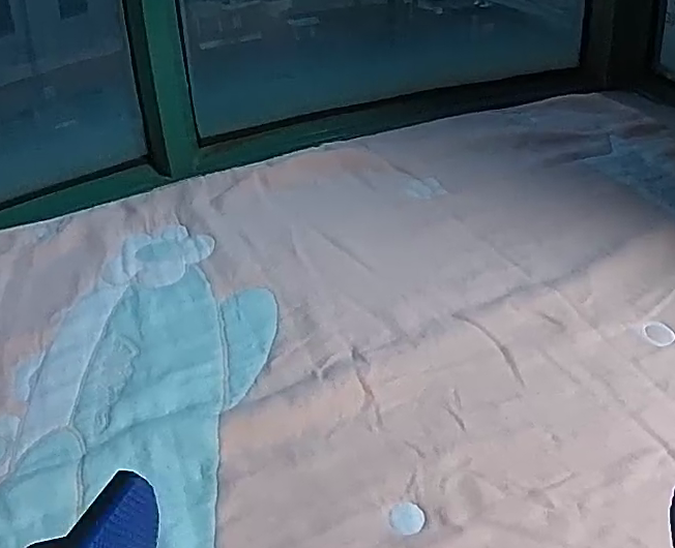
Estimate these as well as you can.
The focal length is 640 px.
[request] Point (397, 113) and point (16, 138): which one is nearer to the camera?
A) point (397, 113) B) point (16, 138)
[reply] B) point (16, 138)
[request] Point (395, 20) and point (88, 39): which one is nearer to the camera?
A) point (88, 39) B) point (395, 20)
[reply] A) point (88, 39)
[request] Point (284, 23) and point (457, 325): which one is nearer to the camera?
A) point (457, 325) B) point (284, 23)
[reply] A) point (457, 325)
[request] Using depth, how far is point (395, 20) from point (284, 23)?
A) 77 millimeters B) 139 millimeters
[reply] B) 139 millimeters
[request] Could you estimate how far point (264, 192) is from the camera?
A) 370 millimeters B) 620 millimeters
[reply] B) 620 millimeters
